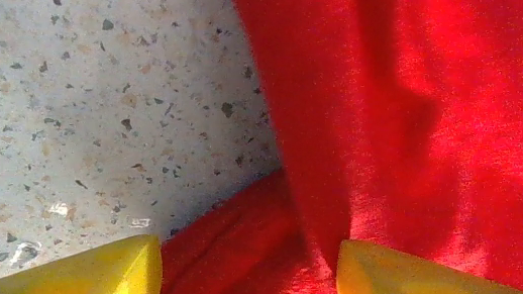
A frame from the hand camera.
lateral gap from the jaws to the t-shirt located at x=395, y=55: Right by 4 cm.
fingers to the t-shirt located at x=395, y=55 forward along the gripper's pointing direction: 4 cm.
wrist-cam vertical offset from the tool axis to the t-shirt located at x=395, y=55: Up by 4 cm.
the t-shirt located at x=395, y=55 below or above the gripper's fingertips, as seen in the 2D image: Above.
